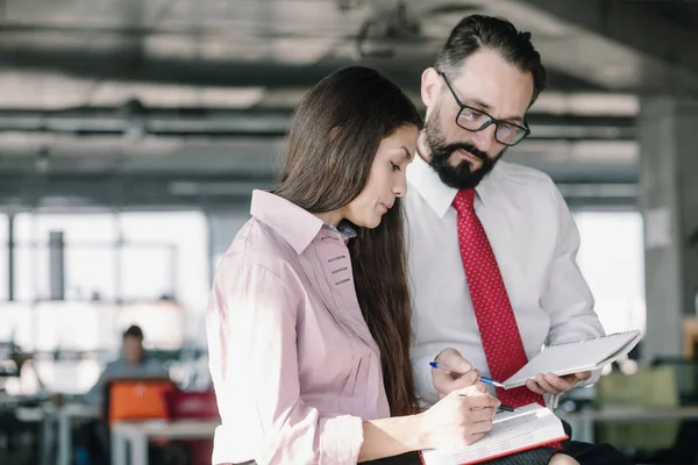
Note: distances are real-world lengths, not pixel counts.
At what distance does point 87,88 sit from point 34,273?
182cm

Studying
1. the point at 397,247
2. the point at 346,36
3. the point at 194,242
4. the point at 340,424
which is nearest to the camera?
the point at 340,424

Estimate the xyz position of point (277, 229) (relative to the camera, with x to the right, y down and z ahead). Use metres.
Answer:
(-0.12, 0.00, 1.97)

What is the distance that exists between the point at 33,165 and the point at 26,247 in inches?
31.9

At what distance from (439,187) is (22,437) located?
7.58 metres

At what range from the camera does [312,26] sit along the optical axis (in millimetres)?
9703

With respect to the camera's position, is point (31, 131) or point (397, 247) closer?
point (397, 247)

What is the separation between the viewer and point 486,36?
262 cm

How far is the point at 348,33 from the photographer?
973cm

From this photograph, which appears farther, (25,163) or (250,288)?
(25,163)

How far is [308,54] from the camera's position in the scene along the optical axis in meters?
10.1

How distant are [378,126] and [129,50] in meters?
8.16

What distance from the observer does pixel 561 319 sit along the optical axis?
2.73m

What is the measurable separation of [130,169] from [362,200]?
10.1 meters

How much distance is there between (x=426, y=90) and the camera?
2699 millimetres

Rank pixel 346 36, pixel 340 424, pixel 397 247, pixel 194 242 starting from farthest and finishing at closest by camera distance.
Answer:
pixel 194 242, pixel 346 36, pixel 397 247, pixel 340 424

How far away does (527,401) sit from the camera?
255cm

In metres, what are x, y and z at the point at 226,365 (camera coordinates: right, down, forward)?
(-0.20, 0.22, 1.91)

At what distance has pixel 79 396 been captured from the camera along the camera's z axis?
33.3ft

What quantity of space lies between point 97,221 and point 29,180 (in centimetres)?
92

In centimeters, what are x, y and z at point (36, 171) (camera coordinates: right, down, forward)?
(-291, -57, 1071)

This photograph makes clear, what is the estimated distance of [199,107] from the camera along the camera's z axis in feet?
35.7
